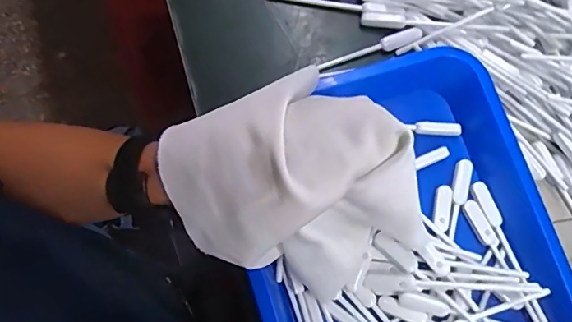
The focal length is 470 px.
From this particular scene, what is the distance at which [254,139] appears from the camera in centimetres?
30.7

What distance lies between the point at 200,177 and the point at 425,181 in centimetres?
23.5

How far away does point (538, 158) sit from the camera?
1.508ft

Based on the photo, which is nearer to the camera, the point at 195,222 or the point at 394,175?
the point at 394,175

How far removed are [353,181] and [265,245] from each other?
0.081 meters

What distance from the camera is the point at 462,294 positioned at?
421 millimetres

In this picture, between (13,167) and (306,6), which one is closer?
(13,167)

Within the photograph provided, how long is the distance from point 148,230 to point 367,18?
327mm

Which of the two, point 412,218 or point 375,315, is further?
point 375,315

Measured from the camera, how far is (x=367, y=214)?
0.349 meters

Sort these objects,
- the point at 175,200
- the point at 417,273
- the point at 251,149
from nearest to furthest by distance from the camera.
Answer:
the point at 251,149
the point at 175,200
the point at 417,273

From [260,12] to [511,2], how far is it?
0.246 metres

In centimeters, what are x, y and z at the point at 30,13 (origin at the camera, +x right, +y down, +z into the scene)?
(-62.8, -36.3, 114.9)

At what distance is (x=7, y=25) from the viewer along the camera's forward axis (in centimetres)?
114.5

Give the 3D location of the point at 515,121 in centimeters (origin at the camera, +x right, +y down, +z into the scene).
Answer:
(23.0, -3.9, 46.7)

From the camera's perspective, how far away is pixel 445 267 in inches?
16.56

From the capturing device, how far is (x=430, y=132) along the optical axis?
1.518ft

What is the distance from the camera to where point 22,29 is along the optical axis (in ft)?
3.768

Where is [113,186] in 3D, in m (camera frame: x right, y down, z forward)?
(-0.132, 0.020, 0.358)

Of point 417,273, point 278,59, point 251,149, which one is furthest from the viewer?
point 278,59

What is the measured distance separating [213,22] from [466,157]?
0.290 meters

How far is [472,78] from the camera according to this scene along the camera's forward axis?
0.440 metres

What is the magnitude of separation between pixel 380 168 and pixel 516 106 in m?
0.242
